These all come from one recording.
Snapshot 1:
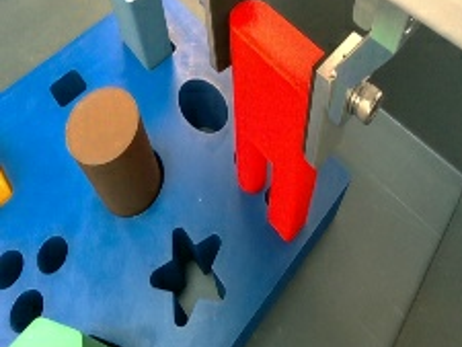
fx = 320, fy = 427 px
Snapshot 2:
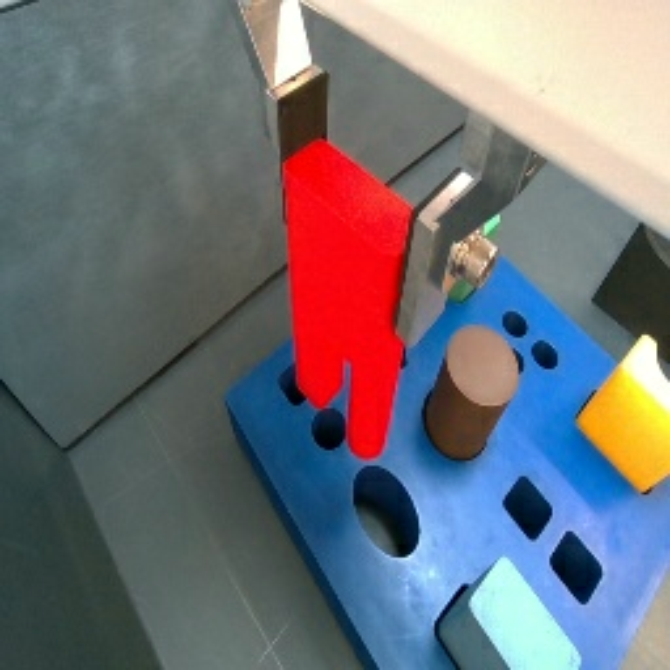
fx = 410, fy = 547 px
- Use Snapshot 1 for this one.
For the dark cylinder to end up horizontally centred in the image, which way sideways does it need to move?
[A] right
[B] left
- A
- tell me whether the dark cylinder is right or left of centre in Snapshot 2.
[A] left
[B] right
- B
